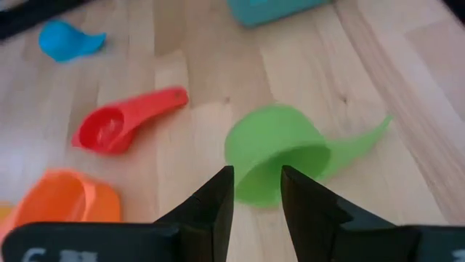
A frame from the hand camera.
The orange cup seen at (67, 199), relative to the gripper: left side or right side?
left
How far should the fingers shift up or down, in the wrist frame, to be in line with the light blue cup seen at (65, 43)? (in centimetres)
up 6.4
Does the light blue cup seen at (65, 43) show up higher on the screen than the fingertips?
yes
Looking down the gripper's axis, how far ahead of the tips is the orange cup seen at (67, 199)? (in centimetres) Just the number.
11.3
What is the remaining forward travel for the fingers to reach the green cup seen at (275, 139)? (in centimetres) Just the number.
4.4
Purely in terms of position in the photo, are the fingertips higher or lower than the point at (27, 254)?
higher
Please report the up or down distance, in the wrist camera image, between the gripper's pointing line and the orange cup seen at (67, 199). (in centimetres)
down 9.6
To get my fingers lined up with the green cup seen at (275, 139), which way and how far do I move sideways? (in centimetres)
right 1.5
